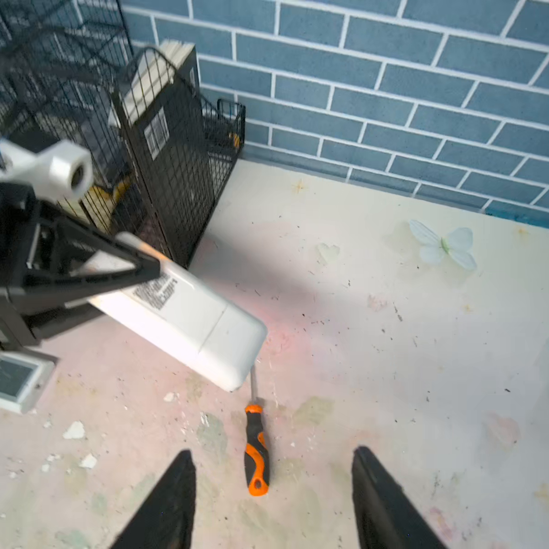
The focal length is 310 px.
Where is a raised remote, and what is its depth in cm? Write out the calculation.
Position in the image: (193, 327)
Opposite edges: (156, 345), (199, 279)
Size in the image = sqrt((199 - 156)^2 + (345 - 279)^2) = 79 px
Actual size ≈ 5.0 cm
Depth = focal length * actual size / size in the image = 310 * 5.0 / 79 = 19.6 cm
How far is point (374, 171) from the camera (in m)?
0.564
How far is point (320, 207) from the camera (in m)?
0.518
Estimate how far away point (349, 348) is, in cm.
39.9
